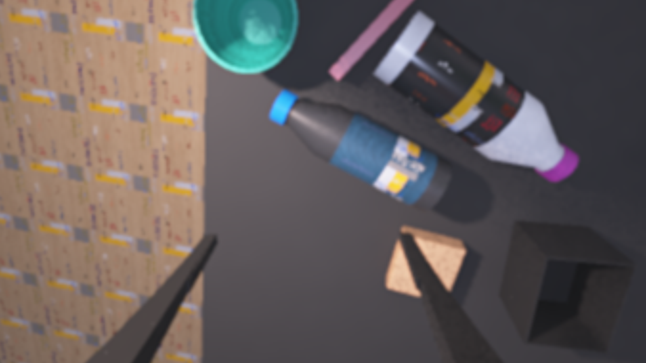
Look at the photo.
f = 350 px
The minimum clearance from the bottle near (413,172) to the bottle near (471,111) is 23 mm.
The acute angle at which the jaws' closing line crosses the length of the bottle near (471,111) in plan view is 36 deg.
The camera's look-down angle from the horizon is 69 deg.
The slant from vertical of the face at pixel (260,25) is 90 deg.
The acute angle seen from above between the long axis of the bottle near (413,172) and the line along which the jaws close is 28 deg.
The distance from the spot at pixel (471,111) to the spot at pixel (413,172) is 67 mm.
